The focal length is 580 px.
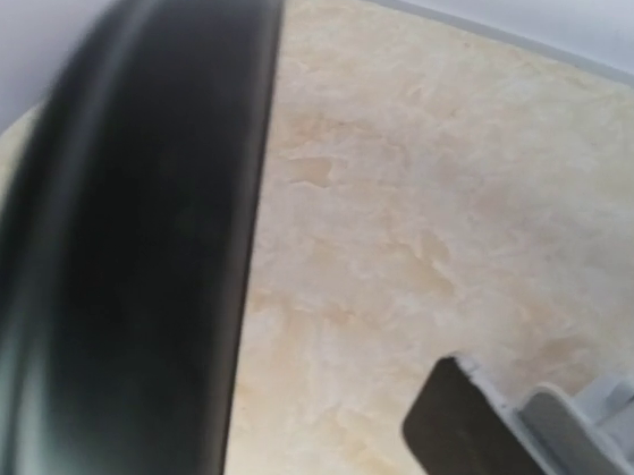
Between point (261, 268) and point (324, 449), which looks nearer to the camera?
point (324, 449)

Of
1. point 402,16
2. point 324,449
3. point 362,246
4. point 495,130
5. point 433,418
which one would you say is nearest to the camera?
point 433,418

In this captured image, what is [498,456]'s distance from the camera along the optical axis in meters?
0.212

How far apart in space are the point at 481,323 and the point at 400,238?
0.077 meters

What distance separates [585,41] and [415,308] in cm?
28.0

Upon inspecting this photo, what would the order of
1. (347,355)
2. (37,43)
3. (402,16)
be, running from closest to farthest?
1. (347,355)
2. (402,16)
3. (37,43)

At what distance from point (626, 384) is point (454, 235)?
13.6 centimetres

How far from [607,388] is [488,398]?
115 mm

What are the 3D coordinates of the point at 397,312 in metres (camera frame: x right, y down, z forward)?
(0.047, 0.044, 0.338)

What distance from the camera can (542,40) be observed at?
46.9 cm

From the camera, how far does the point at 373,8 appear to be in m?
0.520

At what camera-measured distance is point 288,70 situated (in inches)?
19.38

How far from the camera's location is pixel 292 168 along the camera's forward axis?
16.69 inches

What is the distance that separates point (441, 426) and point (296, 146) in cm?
25.7

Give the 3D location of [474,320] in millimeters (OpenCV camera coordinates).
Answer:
(90, 47, 324)

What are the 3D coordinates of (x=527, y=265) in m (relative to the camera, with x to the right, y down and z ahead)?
(0.126, 0.017, 0.336)

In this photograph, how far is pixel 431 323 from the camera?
329mm

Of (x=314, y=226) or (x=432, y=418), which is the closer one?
(x=432, y=418)

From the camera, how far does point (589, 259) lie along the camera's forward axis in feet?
1.078

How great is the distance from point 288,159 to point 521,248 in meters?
0.182

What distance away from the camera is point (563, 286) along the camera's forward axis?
1.060 feet

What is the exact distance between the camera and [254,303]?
0.363 metres
